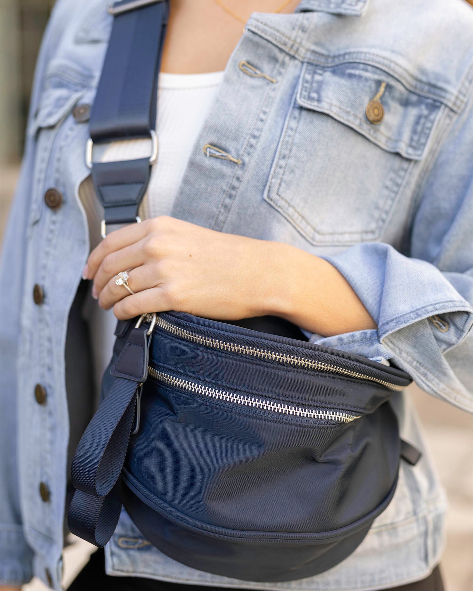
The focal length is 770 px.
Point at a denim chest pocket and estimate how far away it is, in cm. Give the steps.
Location: (347, 151)
Endpoints: (307, 238), (385, 71)
Apparent size = √((385 − 307)² + (238 − 71)²) = 184 px
True size ≈ 14.0 cm
Depth = focal length × true size ÷ apparent size = 770 × 14.0 ÷ 184 = 58.6 cm
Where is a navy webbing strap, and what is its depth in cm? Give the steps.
Location: (107, 447)
Endpoints: (84, 537), (137, 329)
Apparent size = √((137 − 84)² + (537 − 329)²) = 215 px
True size ≈ 14.2 cm
Depth = focal length × true size ÷ apparent size = 770 × 14.2 ÷ 215 = 50.9 cm
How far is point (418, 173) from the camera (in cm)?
59.6
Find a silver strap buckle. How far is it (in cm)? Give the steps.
Location: (151, 156)
Endpoints: (85, 153), (157, 145)
Apparent size = √((157 − 85)² + (153 − 145)²) = 72 px
True size ≈ 5.6 cm
Depth = focal length × true size ÷ apparent size = 770 × 5.6 ÷ 72 = 59.9 cm
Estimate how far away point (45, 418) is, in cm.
66.0
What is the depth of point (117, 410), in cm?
50.4
